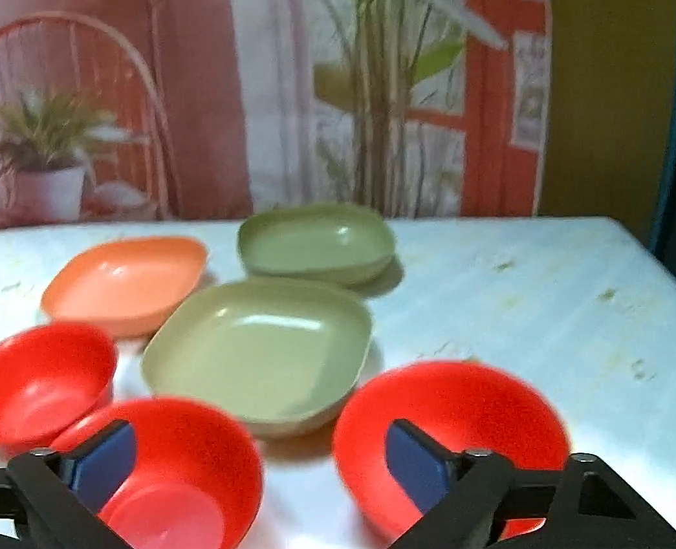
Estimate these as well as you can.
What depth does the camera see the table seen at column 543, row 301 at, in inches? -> 16.3 inches
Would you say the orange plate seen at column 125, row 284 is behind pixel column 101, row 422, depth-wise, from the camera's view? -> yep
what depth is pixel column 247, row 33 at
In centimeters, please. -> 55.4 centimeters
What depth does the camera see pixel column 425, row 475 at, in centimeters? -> 9.9 centimeters
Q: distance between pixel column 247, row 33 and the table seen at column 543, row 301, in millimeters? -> 468 millimeters
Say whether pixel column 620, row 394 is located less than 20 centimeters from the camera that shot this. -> nope
